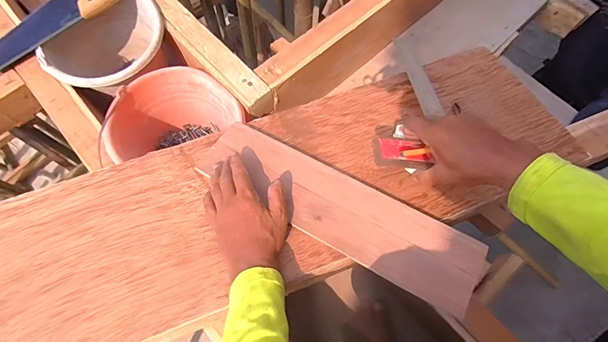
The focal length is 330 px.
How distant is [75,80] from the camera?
0.60 meters

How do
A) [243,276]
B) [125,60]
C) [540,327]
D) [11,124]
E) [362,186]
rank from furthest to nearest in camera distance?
1. [540,327]
2. [125,60]
3. [11,124]
4. [362,186]
5. [243,276]

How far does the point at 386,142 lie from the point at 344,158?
0.09 meters

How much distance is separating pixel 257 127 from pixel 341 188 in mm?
178

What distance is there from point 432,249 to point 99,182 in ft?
1.60

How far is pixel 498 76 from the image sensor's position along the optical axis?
1.935 feet

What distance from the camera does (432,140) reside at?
400 mm

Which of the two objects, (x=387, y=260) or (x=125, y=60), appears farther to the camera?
(x=125, y=60)

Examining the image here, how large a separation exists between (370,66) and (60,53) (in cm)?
69.7

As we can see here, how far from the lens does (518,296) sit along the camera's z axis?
5.499ft

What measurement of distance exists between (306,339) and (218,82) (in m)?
0.50

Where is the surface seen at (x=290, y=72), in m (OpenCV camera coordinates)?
(-0.026, -0.183, 0.625)

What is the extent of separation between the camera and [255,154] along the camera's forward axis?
50.8 centimetres

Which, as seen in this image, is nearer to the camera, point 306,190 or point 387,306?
point 306,190

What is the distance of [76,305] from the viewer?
420mm

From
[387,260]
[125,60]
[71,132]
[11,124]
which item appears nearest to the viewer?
[387,260]

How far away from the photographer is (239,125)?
1.745ft

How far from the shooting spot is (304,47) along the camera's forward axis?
2.096 ft

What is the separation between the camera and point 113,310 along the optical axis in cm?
41.4

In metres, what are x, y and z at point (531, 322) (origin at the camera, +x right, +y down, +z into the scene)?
(1.124, 0.748, 1.667)

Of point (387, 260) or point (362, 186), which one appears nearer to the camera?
point (387, 260)

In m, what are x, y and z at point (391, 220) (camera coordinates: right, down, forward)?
(0.118, 0.066, 0.451)

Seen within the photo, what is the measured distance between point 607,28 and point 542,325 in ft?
4.46
